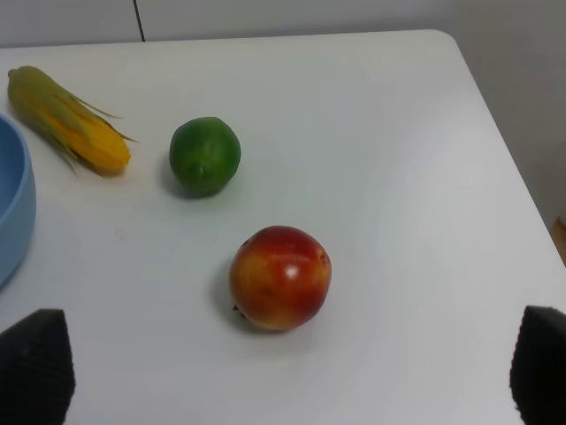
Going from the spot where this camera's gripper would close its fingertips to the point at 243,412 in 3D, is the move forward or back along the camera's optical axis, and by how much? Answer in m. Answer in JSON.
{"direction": "forward", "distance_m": 0.270}

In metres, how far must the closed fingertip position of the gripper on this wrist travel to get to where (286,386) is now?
0.299

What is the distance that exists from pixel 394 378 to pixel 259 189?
22.0cm

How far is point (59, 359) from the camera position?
0.114 m

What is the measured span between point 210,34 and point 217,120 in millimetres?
237

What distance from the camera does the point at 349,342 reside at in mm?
425

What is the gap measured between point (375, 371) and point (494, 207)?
21.1 cm

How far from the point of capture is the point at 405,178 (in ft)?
1.777

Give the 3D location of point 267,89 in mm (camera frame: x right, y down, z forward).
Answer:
(-21, -144, 632)

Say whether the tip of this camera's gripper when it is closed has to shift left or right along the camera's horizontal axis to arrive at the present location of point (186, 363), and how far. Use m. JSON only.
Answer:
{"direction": "left", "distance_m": 0.078}

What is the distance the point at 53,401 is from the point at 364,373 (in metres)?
0.328

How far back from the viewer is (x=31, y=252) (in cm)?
47.9

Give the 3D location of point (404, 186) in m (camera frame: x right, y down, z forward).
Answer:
(0.118, -0.026, 0.534)

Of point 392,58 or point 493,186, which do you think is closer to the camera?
point 493,186

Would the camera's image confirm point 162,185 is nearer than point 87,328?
No

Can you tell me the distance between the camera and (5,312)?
44.1 cm

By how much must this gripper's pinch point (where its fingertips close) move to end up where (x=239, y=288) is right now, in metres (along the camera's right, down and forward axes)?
(-0.036, 0.026, 0.277)

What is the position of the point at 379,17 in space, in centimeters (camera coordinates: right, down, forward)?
(12.3, -25.4, 70.4)

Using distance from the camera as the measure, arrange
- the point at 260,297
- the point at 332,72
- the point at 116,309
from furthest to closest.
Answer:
the point at 332,72
the point at 116,309
the point at 260,297

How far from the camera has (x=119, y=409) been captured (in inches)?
15.40

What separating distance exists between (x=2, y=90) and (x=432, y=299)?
523mm

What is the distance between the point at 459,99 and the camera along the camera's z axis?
2.040ft

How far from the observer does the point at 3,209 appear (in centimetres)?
48.1

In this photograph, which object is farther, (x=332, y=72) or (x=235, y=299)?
(x=332, y=72)

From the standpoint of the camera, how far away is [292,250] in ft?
1.286

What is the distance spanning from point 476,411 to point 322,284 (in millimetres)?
143

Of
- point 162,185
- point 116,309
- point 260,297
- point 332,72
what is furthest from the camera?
point 332,72
